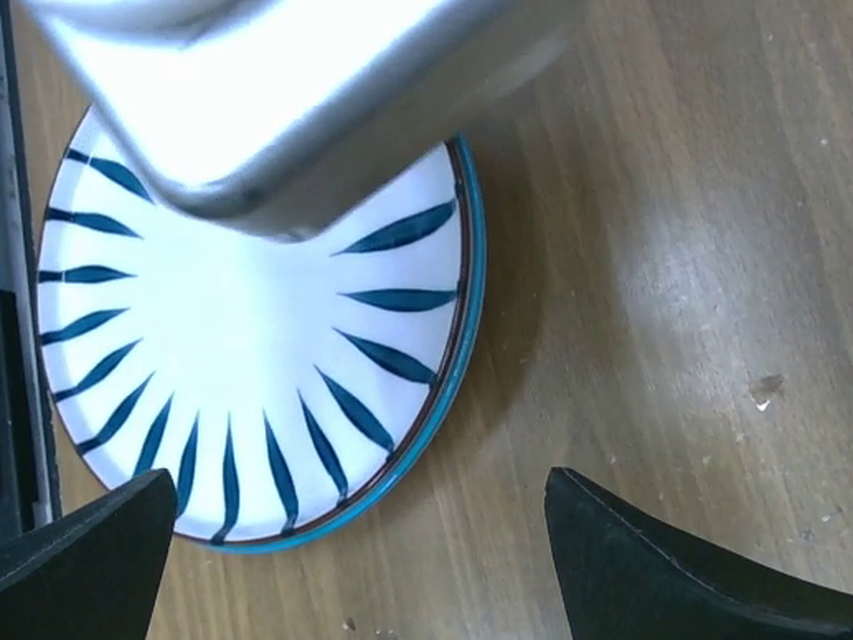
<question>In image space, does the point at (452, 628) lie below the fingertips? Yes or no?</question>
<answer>yes</answer>
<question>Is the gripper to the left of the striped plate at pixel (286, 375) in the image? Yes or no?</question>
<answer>no</answer>
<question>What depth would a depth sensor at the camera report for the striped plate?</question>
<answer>about 25.0 cm</answer>
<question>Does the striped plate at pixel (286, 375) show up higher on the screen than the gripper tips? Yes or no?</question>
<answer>yes</answer>
